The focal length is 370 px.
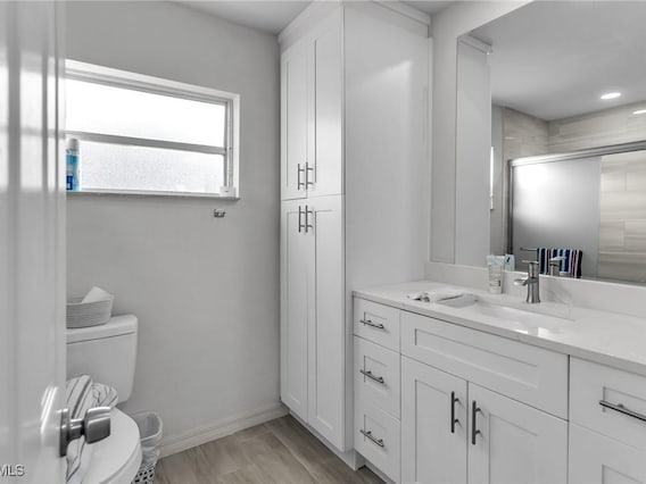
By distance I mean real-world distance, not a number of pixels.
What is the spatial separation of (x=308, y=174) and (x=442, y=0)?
1.16 metres

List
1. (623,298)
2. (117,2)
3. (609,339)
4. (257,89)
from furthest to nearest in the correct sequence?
(257,89)
(117,2)
(623,298)
(609,339)

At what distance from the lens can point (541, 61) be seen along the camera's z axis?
175cm

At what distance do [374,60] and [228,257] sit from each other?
1.36 meters

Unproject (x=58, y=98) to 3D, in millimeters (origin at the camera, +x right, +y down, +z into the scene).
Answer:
(-393, -214, 536)

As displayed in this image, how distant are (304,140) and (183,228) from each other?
2.78ft

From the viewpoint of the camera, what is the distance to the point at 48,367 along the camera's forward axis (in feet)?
1.50

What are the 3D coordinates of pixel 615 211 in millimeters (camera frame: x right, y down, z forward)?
(1163, -120, 1519)

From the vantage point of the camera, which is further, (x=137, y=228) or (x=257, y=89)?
(x=257, y=89)

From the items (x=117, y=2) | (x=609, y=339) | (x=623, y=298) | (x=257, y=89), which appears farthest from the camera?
(x=257, y=89)

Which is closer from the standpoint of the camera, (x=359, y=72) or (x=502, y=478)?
(x=502, y=478)

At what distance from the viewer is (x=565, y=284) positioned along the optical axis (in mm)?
1641

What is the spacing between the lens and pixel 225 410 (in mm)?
2214

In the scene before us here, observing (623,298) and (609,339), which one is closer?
(609,339)

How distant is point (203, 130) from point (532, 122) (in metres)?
1.80

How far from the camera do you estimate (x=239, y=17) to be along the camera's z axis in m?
2.14

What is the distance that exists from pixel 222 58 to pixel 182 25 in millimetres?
260

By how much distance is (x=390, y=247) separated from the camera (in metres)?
2.05

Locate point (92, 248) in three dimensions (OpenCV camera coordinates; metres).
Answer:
(-1.15, 0.03, 1.80)

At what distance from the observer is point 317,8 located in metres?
1.96

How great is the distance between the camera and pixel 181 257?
205cm

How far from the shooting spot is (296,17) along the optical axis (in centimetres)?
213

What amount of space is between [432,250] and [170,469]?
73.0 inches
